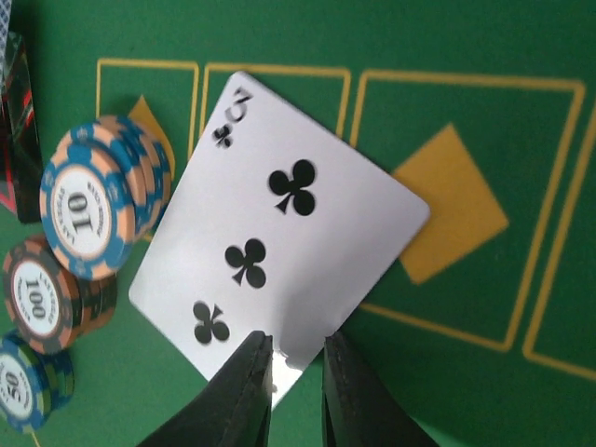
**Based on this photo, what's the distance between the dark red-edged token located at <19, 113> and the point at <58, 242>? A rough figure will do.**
0.06 m

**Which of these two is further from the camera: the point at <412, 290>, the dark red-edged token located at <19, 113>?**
The dark red-edged token located at <19, 113>

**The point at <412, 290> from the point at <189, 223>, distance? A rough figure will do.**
0.07 m

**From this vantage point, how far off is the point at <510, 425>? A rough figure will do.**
0.08 m

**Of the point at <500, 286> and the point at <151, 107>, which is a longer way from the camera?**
The point at <151, 107>

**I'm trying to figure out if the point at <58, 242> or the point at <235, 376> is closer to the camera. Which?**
The point at <235, 376>

